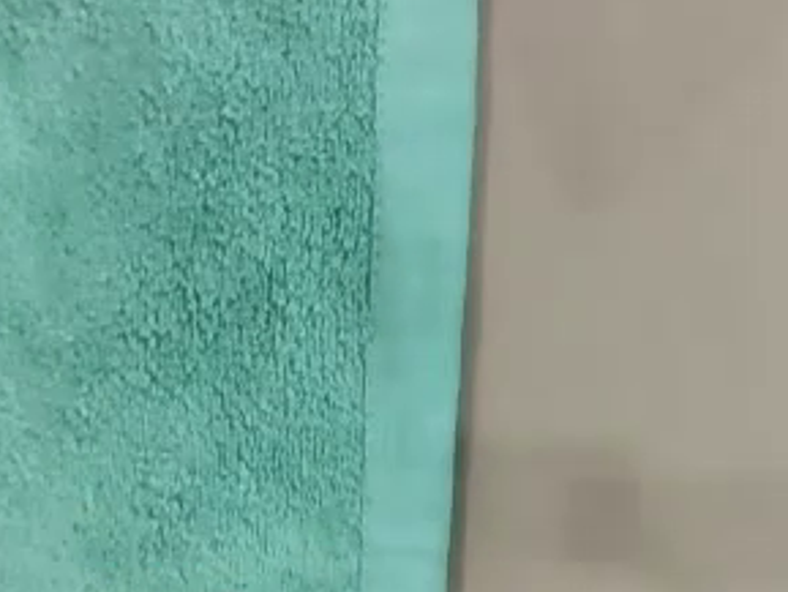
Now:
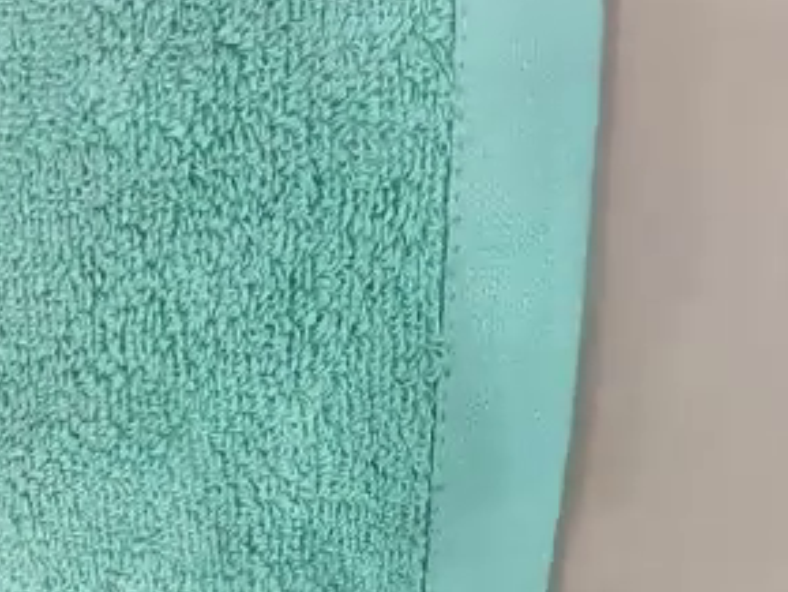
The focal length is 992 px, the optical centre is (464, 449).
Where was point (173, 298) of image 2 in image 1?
[191, 287]
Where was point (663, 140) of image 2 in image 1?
[516, 180]
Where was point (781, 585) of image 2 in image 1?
[615, 498]
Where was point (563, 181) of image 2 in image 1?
[447, 209]
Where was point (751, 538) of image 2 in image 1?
[590, 462]
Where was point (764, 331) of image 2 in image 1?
[592, 312]
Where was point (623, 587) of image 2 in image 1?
[497, 495]
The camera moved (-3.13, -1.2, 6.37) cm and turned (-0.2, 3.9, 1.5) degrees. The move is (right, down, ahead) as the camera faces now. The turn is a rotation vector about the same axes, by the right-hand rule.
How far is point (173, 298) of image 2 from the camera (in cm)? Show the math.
Match in image 1: (191, 287)
Lens distortion: too large to triangulate
Depth: about 13.5 cm
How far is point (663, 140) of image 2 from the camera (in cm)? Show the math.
Match in image 1: (516, 180)
Lens distortion: too large to triangulate
Depth: about 12.9 cm
